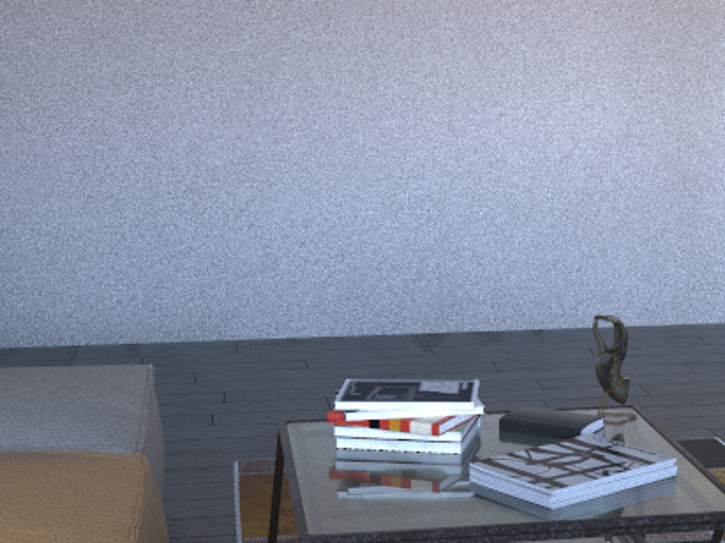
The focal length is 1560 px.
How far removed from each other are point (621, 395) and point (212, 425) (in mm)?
1951

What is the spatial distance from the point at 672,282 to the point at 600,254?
325 millimetres

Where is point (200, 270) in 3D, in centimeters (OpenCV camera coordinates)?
(-61, 0, 604)

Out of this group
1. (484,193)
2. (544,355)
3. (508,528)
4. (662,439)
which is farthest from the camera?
(484,193)

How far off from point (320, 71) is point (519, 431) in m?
3.11

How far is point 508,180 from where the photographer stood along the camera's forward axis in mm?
6100

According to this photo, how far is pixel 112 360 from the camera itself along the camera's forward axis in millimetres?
5769

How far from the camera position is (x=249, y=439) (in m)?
4.64

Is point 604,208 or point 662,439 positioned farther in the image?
point 604,208

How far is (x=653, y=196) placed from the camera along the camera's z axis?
6.16m

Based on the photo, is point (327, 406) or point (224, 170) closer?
point (327, 406)

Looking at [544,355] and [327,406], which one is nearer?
[327,406]

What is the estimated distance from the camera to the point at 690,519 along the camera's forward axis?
8.31ft

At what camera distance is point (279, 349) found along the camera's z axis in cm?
590

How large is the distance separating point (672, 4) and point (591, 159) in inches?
26.1

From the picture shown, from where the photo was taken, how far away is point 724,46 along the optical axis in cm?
610

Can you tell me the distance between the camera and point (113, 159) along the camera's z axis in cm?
595

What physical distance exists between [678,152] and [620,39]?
1.63 ft

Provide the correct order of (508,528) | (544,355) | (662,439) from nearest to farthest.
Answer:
(508,528) → (662,439) → (544,355)

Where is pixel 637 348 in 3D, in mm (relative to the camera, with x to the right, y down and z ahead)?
(1032, 284, 5816)

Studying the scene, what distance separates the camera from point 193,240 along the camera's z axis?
6.03 metres

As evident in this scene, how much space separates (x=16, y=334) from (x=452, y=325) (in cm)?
165

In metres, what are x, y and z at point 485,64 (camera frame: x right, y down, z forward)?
(0.47, -0.78, 6.03)
